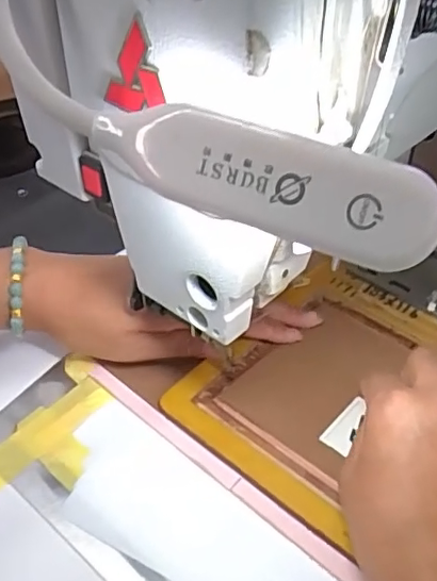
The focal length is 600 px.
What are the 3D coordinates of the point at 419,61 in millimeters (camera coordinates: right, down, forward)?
(85, -97, 262)

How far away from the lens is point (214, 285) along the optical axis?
0.262m

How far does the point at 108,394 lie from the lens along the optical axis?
0.363m

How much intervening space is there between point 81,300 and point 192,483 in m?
0.126

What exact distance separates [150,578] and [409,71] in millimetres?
259

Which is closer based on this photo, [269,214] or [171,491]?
[269,214]

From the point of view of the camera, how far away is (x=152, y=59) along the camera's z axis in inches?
8.08

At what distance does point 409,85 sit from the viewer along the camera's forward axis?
0.268 meters

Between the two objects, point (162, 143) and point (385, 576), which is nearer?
point (162, 143)

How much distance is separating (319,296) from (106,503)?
20.6 cm

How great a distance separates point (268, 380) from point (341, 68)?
20.1 centimetres

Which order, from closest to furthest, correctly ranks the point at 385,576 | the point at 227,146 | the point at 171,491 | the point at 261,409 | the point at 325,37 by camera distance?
the point at 227,146
the point at 325,37
the point at 385,576
the point at 171,491
the point at 261,409

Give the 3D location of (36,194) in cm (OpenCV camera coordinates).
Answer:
(-19.2, -10.1, 63.4)

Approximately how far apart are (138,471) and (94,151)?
17.1 cm

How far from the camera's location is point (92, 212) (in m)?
0.639

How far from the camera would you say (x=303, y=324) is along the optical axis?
1.299ft

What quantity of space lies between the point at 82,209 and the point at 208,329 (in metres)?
0.392

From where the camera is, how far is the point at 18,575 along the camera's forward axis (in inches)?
11.42

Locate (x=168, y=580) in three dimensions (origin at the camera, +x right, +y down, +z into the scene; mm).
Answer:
(-24, 139, 277)

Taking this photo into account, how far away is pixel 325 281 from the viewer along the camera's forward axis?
17.00 inches

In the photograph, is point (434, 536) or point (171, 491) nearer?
point (434, 536)

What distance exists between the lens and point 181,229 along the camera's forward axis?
0.845 feet

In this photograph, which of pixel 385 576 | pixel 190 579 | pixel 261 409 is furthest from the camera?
pixel 261 409
